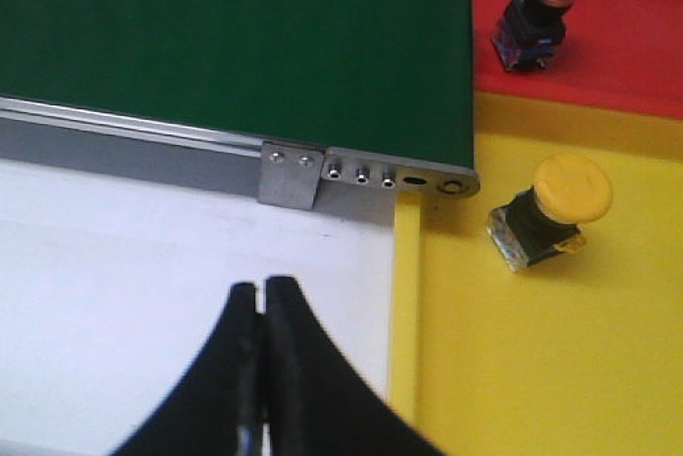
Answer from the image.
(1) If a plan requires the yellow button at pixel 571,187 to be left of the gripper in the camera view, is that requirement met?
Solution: No
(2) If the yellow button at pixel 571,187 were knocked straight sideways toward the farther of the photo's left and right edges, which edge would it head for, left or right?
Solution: Left
